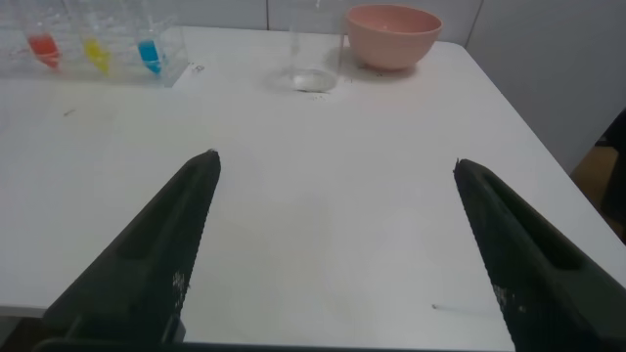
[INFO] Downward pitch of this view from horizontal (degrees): 42 degrees
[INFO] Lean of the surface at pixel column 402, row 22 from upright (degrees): 17 degrees
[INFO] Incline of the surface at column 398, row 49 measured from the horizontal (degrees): 70 degrees
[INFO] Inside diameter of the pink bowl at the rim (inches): 6 inches
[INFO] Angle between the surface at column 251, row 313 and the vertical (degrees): 90 degrees
